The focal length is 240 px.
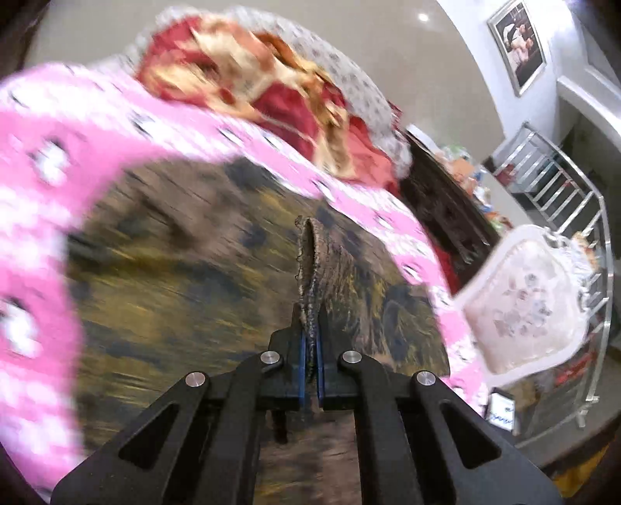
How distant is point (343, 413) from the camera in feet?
0.65

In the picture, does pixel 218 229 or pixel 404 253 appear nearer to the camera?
pixel 218 229

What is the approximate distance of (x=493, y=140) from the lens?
62.09 inches

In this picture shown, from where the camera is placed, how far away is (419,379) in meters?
0.07

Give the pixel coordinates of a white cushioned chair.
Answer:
[523, 299]

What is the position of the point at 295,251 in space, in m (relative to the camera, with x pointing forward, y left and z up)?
(0.249, 0.012, 0.004)

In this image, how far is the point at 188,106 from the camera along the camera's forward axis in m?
0.27

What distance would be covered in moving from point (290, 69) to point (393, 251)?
61.6 centimetres

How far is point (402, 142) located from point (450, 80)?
74.6cm

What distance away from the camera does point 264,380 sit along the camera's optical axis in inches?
2.74

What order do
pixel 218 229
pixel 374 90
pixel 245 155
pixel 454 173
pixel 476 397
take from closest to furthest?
pixel 218 229 → pixel 245 155 → pixel 476 397 → pixel 374 90 → pixel 454 173

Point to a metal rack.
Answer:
(562, 185)

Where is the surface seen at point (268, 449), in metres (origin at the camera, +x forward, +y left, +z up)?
(0.138, 0.030, -0.150)

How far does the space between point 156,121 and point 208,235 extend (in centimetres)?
14.5

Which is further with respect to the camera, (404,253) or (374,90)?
(374,90)

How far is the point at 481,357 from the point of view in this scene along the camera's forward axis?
599 mm

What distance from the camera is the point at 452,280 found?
777 mm

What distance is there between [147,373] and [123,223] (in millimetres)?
109

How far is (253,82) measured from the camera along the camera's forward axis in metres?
0.50
